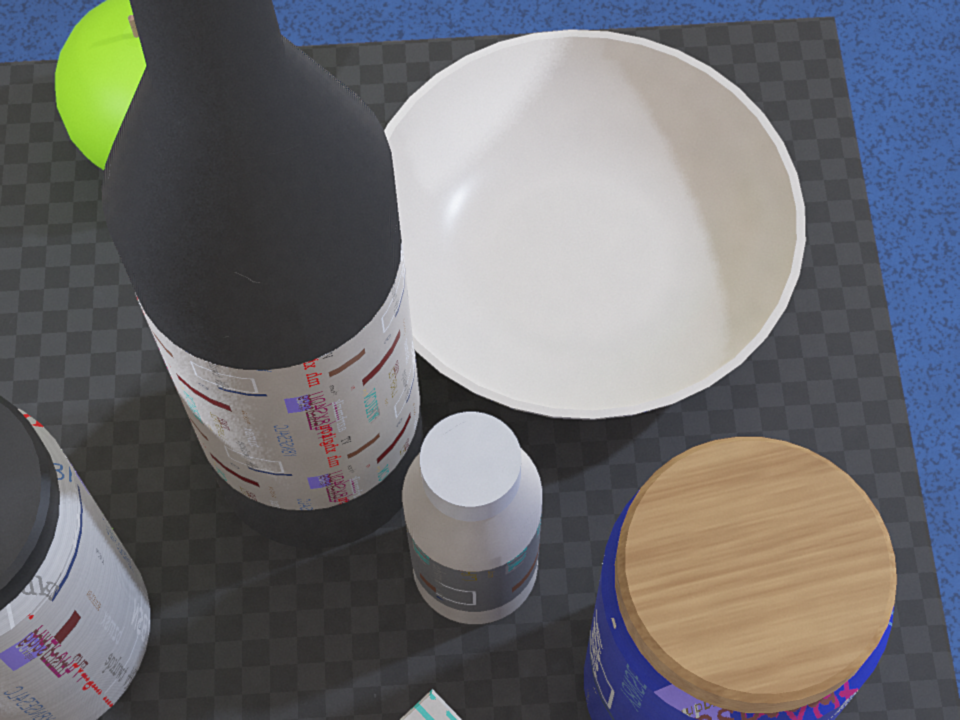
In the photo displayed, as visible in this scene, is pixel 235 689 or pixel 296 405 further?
pixel 235 689

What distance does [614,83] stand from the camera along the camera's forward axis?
2.092ft

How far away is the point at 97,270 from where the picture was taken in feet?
2.068

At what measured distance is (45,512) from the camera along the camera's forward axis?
0.449 m

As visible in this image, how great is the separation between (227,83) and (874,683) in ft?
1.051

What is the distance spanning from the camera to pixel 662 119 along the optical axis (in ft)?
2.089

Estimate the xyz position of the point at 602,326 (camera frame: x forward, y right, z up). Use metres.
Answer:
(0.613, 0.045, 0.012)

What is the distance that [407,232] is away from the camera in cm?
61.6

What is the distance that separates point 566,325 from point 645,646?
0.652 feet

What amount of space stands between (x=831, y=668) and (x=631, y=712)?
0.075m

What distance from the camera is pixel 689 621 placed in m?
0.434

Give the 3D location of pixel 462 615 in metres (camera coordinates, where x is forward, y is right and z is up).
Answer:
(0.562, -0.006, -0.087)

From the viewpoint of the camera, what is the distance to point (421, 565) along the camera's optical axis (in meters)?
0.537

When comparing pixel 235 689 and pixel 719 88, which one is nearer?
pixel 235 689

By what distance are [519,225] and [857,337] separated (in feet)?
0.437

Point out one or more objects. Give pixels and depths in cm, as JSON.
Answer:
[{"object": "bowl", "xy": [591, 223], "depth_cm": 63.2}, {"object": "jar", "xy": [740, 590], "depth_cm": 43.8}]

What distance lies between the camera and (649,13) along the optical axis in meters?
1.734

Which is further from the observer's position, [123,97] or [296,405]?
[123,97]
